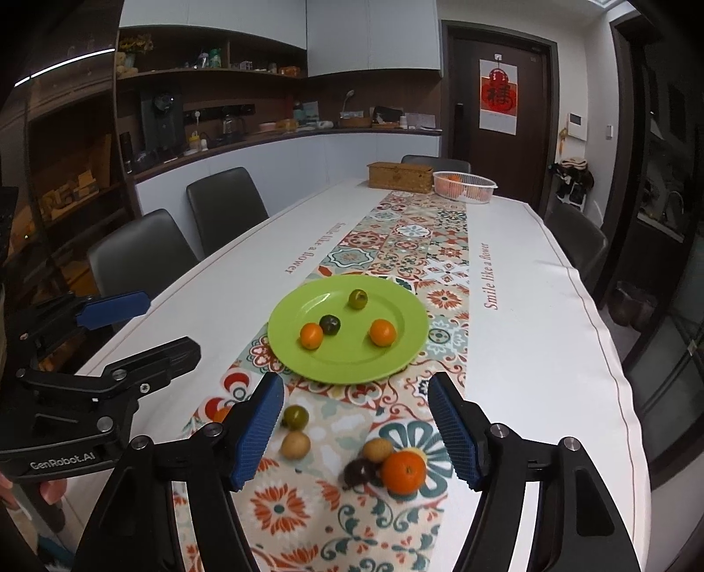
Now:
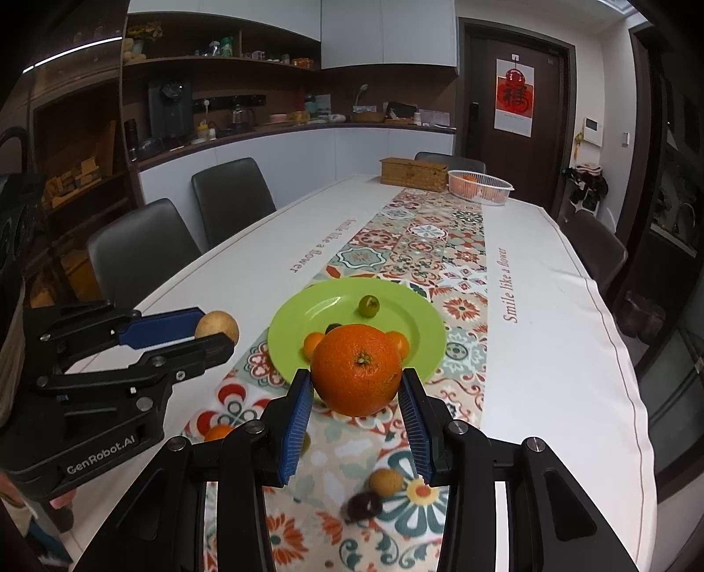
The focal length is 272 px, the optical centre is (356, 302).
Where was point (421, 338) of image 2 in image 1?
[406, 325]
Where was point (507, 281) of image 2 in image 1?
[488, 273]
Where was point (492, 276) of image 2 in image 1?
[474, 268]
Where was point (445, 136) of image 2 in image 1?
[431, 138]
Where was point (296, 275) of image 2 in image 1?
[291, 276]
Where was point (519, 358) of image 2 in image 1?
[499, 340]
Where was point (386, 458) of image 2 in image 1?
[377, 430]
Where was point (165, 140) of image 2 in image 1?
[159, 151]
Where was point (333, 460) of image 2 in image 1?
[330, 434]
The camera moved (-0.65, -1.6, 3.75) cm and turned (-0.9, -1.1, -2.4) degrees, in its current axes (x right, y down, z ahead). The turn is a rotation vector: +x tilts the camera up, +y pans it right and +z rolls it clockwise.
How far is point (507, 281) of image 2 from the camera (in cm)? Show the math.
Match in image 1: (488, 273)
Lens distortion: too large to triangulate
Depth by eye ≈ 44.9 cm
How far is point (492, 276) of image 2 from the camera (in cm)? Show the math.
Match in image 1: (474, 268)
Lens distortion: too large to triangulate
Depth by eye ≈ 46.4 cm
